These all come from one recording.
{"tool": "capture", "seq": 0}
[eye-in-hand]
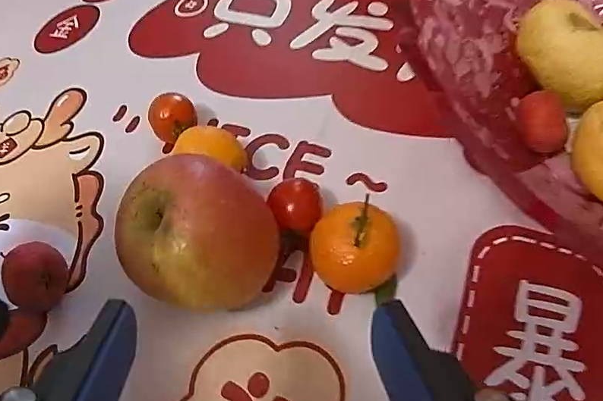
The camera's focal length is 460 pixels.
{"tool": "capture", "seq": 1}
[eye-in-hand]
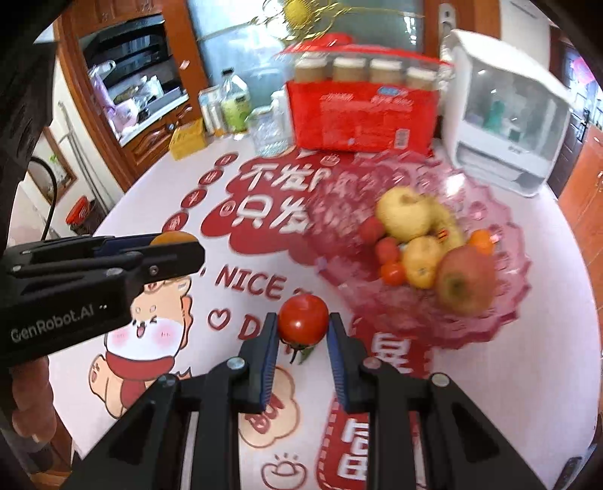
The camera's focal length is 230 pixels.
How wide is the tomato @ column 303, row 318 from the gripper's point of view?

26 mm

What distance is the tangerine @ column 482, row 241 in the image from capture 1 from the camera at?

203 mm

